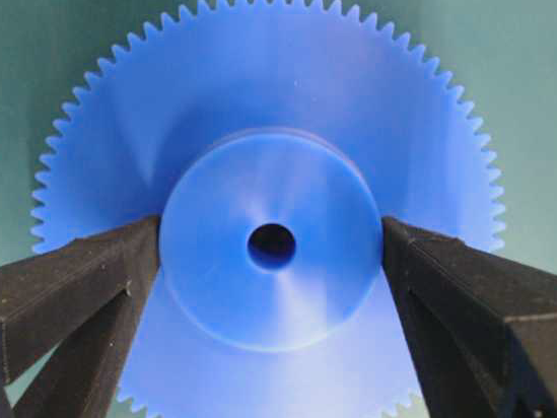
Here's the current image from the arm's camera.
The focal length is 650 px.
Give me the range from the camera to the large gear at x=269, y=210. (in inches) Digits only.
6.2
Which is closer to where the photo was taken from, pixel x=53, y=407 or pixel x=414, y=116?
pixel x=53, y=407
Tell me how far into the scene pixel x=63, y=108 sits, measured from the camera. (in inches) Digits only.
6.7
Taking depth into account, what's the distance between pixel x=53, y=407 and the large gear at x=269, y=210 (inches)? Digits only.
2.6
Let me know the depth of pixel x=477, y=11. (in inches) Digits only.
7.2
